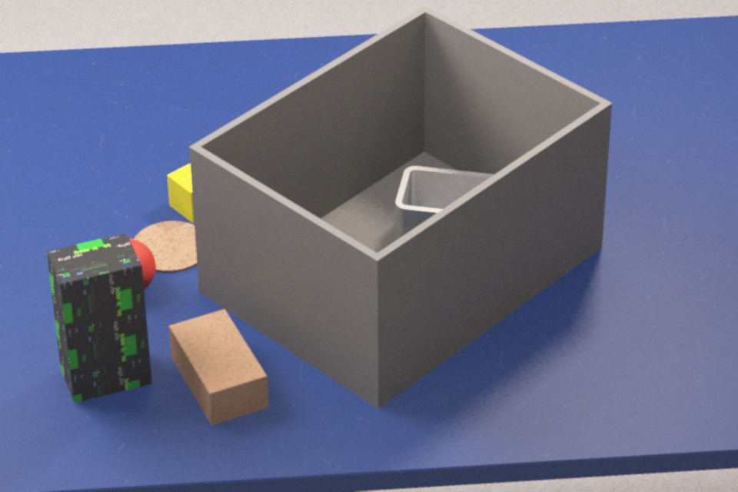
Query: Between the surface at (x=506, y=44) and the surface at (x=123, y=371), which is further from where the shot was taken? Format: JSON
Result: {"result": "surface at (x=506, y=44)"}
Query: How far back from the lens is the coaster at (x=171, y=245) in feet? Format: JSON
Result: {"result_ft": 10}
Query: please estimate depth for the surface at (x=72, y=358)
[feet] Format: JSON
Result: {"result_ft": 9}
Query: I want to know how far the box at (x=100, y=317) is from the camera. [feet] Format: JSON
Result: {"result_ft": 9}
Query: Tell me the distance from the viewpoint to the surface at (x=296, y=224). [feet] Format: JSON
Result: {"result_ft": 9}
